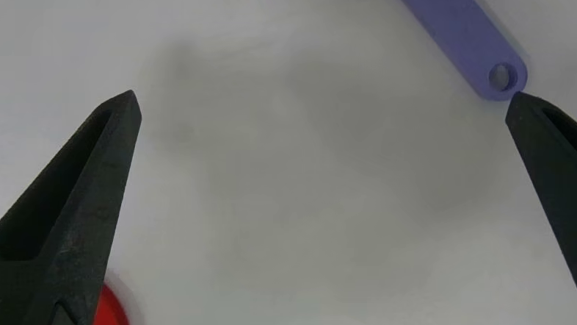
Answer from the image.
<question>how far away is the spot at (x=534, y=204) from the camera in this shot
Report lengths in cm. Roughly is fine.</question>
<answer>Approximately 18 cm.</answer>
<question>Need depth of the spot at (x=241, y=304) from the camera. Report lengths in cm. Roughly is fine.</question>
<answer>Approximately 18 cm.</answer>
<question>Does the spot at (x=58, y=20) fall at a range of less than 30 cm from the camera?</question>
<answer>Yes.</answer>
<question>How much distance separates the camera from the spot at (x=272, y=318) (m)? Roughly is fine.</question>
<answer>Approximately 0.18 m.</answer>
